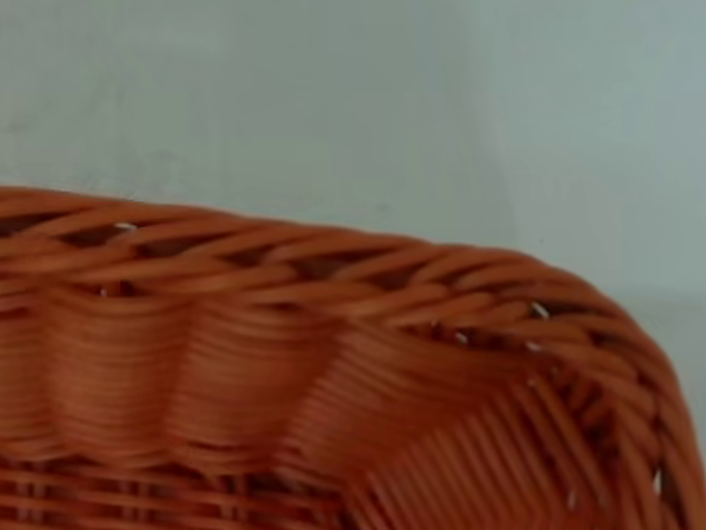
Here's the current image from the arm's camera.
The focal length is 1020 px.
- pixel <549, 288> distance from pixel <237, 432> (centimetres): 8
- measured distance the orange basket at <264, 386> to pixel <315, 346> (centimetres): 2
